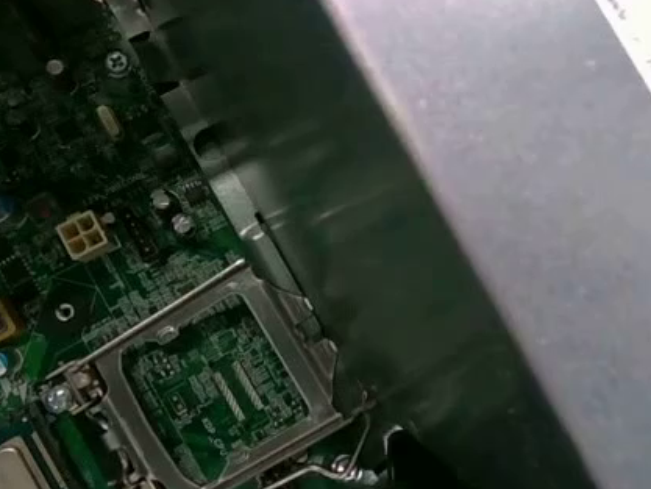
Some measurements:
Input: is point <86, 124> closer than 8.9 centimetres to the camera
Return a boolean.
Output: False
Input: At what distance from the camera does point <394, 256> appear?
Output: It's about 6.1 centimetres away.
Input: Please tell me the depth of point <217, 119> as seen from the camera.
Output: It's about 16.0 centimetres away.
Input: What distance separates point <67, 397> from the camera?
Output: It's 17.0 centimetres away.
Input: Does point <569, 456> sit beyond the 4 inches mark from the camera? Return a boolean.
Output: False
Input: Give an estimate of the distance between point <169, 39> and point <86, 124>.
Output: Just about 3.4 centimetres.
